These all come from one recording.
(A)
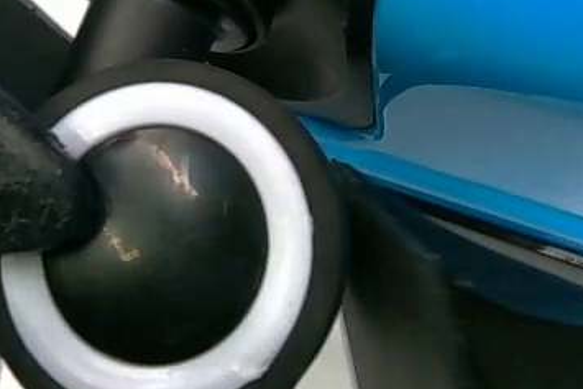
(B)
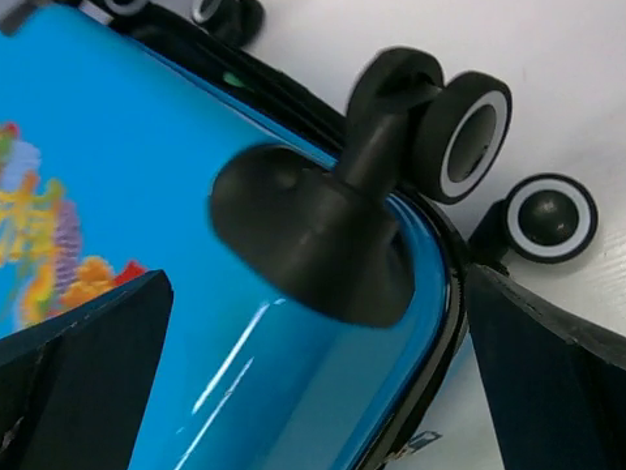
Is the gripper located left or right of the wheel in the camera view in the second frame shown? left
